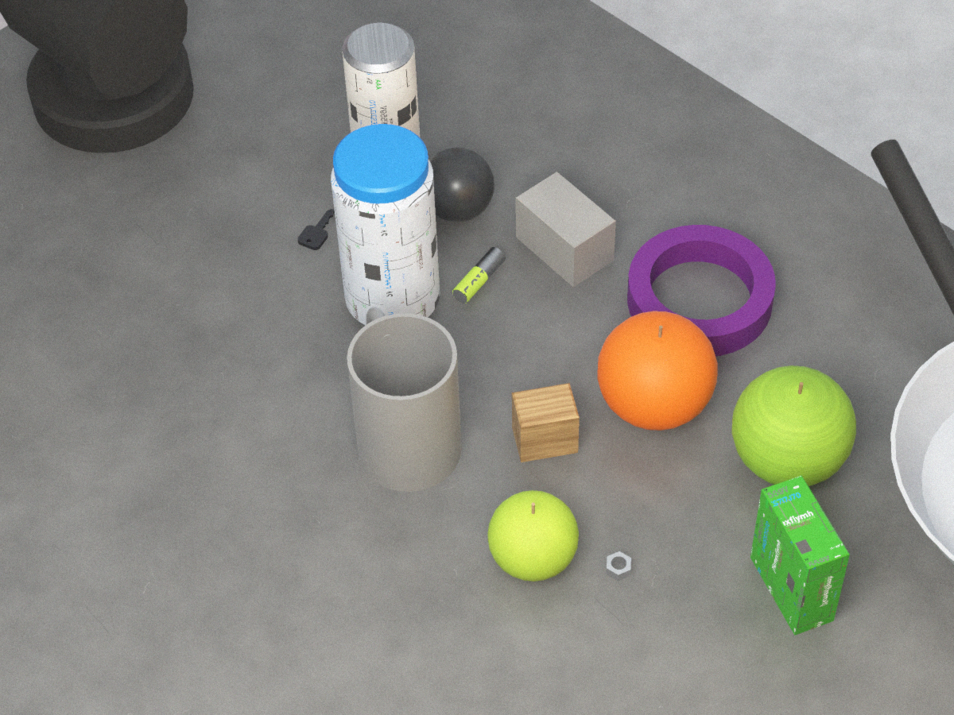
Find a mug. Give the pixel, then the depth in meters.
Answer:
(405, 425), 1.293 meters

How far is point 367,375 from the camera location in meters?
1.342

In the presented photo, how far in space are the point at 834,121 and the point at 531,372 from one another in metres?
1.110

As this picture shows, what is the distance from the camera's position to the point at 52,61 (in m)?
1.576

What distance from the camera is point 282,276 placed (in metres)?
1.477

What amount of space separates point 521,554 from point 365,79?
1.263 ft

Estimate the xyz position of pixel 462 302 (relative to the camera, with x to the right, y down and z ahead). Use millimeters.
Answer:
(-11, -41, 1455)

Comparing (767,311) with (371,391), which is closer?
(371,391)

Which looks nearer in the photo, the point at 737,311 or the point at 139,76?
the point at 737,311

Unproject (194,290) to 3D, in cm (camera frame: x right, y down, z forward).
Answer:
(-21.2, -5.0, 147.0)

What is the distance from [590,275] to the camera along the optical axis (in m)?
1.469

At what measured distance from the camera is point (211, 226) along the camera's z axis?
1510 mm

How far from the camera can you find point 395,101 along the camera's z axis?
1.450 metres

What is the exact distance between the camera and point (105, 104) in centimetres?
154.5

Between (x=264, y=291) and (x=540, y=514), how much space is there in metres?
0.318

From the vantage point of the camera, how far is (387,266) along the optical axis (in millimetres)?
1378

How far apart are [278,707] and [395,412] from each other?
0.204 metres

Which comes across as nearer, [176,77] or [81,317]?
[81,317]
